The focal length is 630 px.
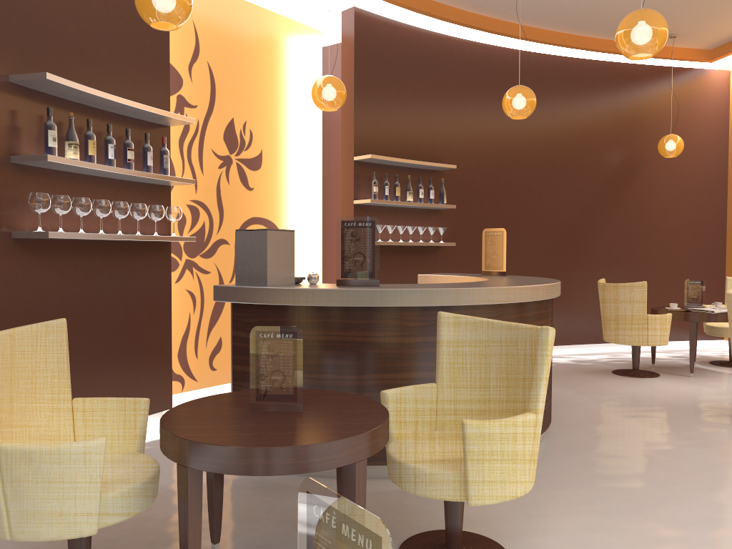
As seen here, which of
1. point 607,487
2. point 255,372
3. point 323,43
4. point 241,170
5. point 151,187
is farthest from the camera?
point 323,43

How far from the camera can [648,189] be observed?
848cm

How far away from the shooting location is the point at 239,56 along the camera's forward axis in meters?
6.26

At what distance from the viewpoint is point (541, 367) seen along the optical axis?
2.48 m

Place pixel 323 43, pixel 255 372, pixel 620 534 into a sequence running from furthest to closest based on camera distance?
pixel 323 43, pixel 620 534, pixel 255 372

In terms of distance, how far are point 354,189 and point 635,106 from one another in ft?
14.2

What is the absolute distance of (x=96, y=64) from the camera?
4150 mm

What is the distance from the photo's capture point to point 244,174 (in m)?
6.35

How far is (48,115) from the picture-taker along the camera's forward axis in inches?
143

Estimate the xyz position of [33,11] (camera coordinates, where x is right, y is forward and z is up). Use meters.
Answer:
(-1.93, 3.67, 1.53)

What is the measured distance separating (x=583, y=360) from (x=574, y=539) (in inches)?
199

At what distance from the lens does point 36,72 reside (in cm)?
370

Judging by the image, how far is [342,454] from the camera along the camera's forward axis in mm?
2123

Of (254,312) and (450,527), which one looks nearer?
(450,527)

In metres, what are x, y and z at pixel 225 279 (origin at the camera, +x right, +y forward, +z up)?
(-1.37, 6.20, -0.05)

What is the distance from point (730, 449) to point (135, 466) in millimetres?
3766

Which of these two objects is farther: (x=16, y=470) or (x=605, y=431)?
(x=605, y=431)

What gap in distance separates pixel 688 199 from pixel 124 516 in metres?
8.45

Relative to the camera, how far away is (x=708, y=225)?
868 centimetres

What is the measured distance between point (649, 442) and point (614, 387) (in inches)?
73.4

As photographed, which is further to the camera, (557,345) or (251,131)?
(557,345)

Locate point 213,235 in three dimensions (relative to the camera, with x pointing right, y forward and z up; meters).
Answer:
(-1.46, 6.07, 0.37)

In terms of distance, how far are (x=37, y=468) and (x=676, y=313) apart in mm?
6399
